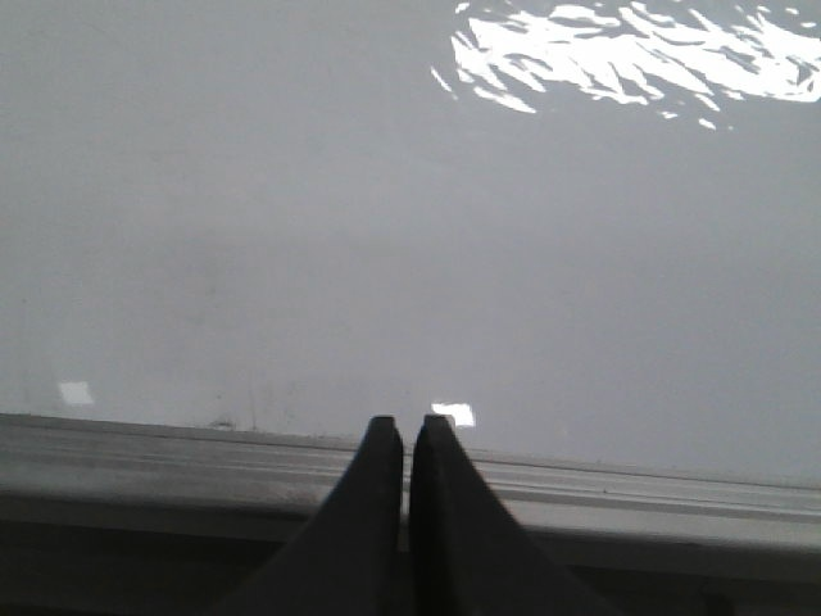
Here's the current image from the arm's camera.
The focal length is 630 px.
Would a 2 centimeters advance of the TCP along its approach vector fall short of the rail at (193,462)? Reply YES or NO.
YES
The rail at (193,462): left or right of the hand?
Horizontally, the rail at (193,462) is offset from the gripper to the left.
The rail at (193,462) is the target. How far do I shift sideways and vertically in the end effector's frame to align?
To center the rail at (193,462) on the tool axis, the gripper moves 5.6 centimeters to the left and 3.1 centimeters down.
